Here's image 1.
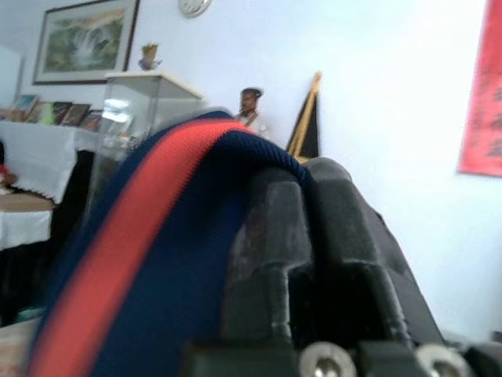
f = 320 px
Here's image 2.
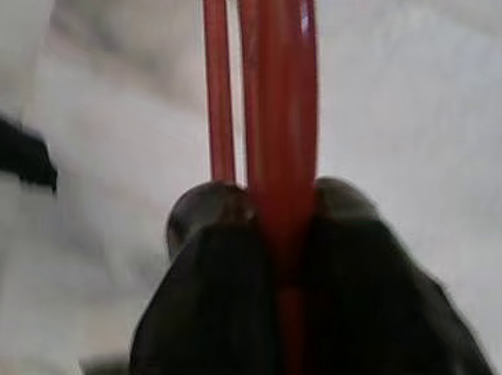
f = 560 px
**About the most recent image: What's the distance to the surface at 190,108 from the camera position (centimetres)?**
Around 64 centimetres.

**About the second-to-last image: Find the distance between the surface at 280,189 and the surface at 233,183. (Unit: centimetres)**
Best guess: 2 centimetres.

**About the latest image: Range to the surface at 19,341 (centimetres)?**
It's about 65 centimetres away.

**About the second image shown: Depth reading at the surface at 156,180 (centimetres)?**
The camera is 64 centimetres from the surface at 156,180.

